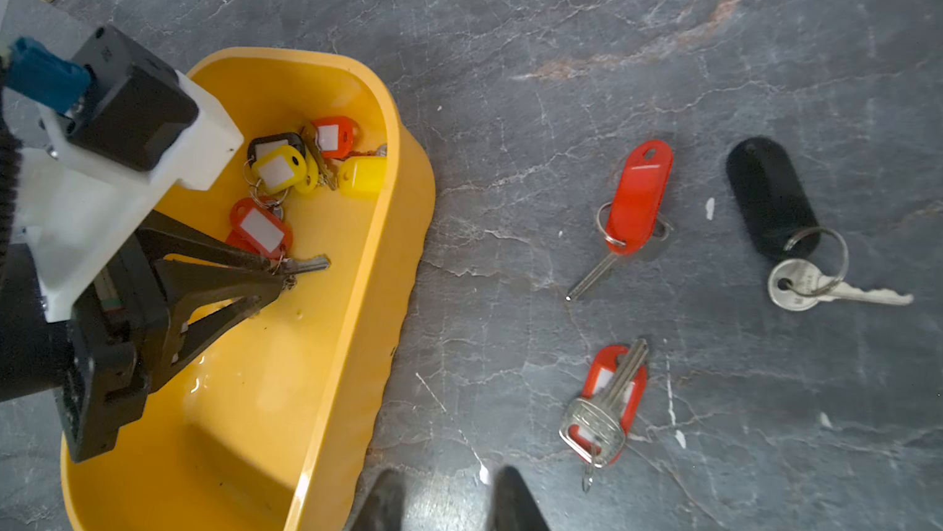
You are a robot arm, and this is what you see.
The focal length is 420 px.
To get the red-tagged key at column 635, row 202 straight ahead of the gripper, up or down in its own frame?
up
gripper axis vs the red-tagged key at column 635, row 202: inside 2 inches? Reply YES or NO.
NO
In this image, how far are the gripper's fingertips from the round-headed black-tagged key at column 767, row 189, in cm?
16.1
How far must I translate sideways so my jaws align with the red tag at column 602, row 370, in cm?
right: 6.6
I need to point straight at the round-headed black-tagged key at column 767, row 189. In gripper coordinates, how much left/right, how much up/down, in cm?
right: 12.6, up: 3.1
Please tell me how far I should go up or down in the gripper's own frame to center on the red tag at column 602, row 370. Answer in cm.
down: 4.1
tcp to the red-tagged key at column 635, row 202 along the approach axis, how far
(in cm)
10.3
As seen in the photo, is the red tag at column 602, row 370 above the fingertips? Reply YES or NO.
YES
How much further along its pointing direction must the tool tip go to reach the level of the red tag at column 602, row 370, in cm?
7.7
